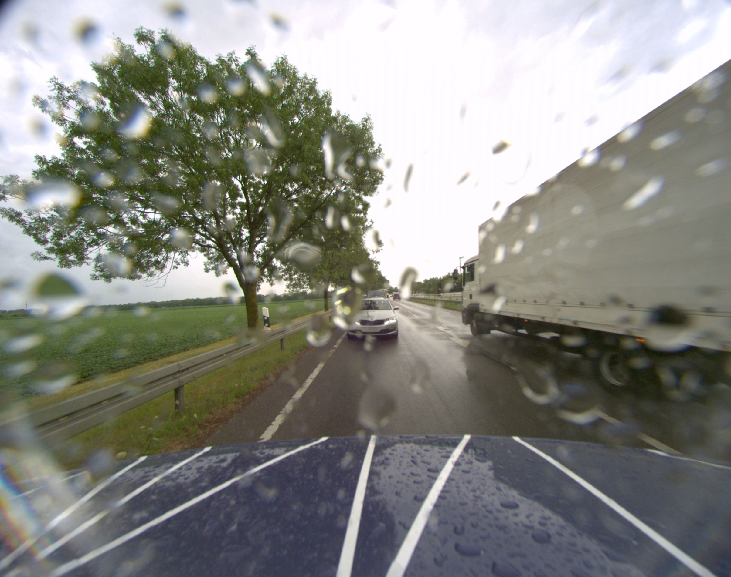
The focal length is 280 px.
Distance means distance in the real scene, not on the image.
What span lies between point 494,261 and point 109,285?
14.3 m

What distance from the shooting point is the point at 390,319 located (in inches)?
370

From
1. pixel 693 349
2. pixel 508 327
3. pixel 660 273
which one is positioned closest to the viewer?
pixel 693 349

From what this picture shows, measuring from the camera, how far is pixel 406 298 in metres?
68.9

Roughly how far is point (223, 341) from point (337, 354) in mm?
14782

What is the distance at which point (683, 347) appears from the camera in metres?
2.62

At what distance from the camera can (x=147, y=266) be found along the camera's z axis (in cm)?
1348

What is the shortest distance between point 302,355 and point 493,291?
5.47m

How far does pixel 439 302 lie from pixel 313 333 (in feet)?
84.3

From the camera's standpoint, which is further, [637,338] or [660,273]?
[637,338]

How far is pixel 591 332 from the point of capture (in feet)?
12.5

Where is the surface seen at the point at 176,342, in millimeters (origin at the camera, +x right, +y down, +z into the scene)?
(-12690, 3638, 18991)

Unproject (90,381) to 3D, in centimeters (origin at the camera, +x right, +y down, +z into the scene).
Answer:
(-1091, 372, 1127)

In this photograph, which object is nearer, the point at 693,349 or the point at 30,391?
the point at 693,349

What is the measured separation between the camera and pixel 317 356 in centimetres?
753

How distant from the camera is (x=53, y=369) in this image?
1301cm

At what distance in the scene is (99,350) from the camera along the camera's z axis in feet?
57.4

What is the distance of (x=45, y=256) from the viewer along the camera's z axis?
9.39 metres

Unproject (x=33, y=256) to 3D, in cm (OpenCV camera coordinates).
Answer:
(-997, -94, 874)

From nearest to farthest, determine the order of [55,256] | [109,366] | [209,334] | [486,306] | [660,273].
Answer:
1. [660,273]
2. [486,306]
3. [55,256]
4. [109,366]
5. [209,334]

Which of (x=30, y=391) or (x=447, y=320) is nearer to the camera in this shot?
(x=30, y=391)

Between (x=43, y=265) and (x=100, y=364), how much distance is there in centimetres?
653

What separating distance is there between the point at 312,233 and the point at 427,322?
822 cm
